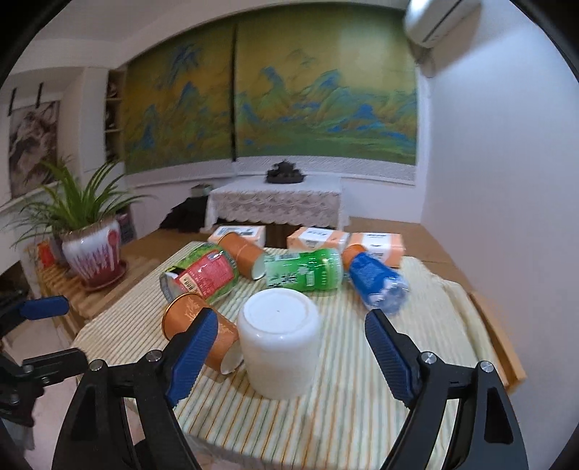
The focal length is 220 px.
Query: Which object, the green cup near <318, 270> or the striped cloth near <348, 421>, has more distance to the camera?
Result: the green cup
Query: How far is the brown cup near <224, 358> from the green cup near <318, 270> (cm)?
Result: 18.8cm
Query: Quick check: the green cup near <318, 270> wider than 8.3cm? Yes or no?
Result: no
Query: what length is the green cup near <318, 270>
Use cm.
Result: 11.4cm
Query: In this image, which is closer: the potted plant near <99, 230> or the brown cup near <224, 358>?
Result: the brown cup
